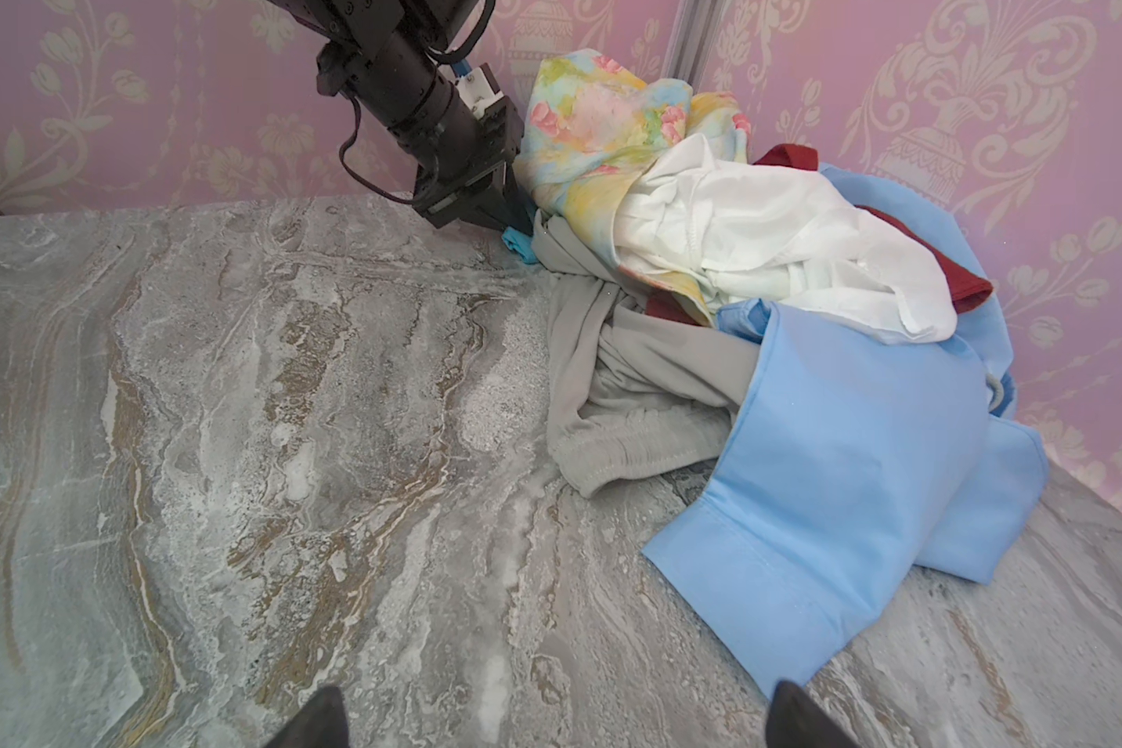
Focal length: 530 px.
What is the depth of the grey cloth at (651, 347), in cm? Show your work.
True size ≈ 13.0 cm
Edge pixels: (549, 355), (746, 340)
Size in the image = √((746 - 549)² + (355 - 340)²) = 198 px
Distance = focal length × true size / size in the image = 530 × 13.0 / 198 = 34.8 cm
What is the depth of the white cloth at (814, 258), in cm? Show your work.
True size ≈ 23.7 cm
Edge pixels: (626, 196), (951, 303)
Size in the image = √((951 - 626)² + (303 - 196)²) = 342 px
Distance = focal length × true size / size in the image = 530 × 23.7 / 342 = 36.7 cm
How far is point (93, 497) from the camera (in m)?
0.262
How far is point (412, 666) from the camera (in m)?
0.235
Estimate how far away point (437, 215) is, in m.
0.448
